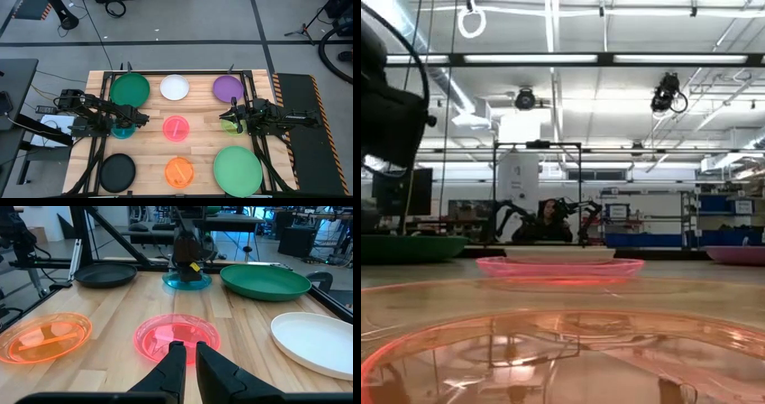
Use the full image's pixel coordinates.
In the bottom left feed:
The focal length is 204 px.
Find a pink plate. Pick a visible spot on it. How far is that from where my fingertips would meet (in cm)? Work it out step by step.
Where the fingertips would meet: pixel (192, 349), depth ≈ 10.9 cm
Pink plate: pixel (176, 335), depth ≈ 40.2 cm
Ahead = object depth - fingertip depth = 40.2 - 10.9 = 29.3 cm
Right of the fingertips ≈ -0.4 cm
Down from the fingertips ≈ 2.1 cm
Straight-line distance = sqrt(ahead^2 + right^2 + down^2) = sqrt(29.3^2 + (-0.4)^2 + 2.1^2) = 29.4 cm
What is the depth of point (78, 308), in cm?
49.1
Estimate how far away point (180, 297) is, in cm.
55.6
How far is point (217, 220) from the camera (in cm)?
110.8
